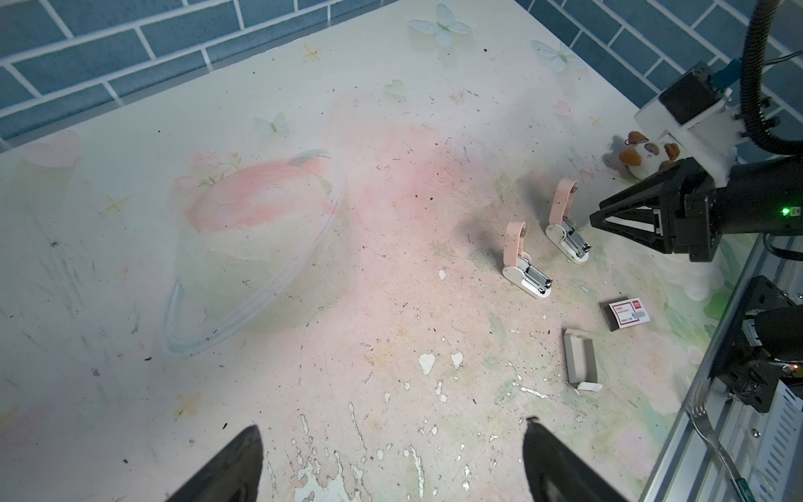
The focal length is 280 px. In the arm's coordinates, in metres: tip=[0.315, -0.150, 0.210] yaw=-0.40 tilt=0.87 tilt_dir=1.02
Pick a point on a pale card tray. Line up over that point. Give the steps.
Pale card tray: at (568, 352)
Spot straight below the gripper: (352, 413)
Gap right in the image ≈ 0.254 m
Gap up in the image ≈ 0.056 m
Image right, in the arm's axes = (cos(yaw), sin(yaw)) = (cos(-0.40), sin(-0.40)) = (0.921, -0.389)
Image up, in the arm's axes = (-sin(yaw), cos(yaw)) = (0.389, 0.921)
Move = gap right · image right + gap up · image up = 0.254 · (0.921, -0.389) + 0.056 · (0.389, 0.921) = (0.256, -0.047) m
New position = tip + move = (0.315, -0.150) + (0.256, -0.047) = (0.571, -0.197) m
Length of the move = √(0.256² + (-0.047)²) = 0.260 m
Lined up before the move (within 0.02 m)? 0.260 ≥ 0.02, so no
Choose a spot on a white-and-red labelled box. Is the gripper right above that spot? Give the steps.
White-and-red labelled box: at (628, 312)
Spot straight below the gripper: (352, 413)
Gap right in the image ≈ 0.344 m
Gap up in the image ≈ 0.102 m
Image right, in the arm's axes = (cos(yaw), sin(yaw)) = (cos(-0.40), sin(-0.40)) = (0.921, -0.389)
Image up, in the arm's axes = (-sin(yaw), cos(yaw)) = (0.389, 0.921)
Move = gap right · image right + gap up · image up = 0.344 · (0.921, -0.389) + 0.102 · (0.389, 0.921) = (0.357, -0.040) m
New position = tip + move = (0.315, -0.150) + (0.357, -0.040) = (0.672, -0.190) m
Length of the move = √(0.357² + (-0.040)²) = 0.359 m
Lined up (within 0.02 m)? 0.359 ≥ 0.02, so no
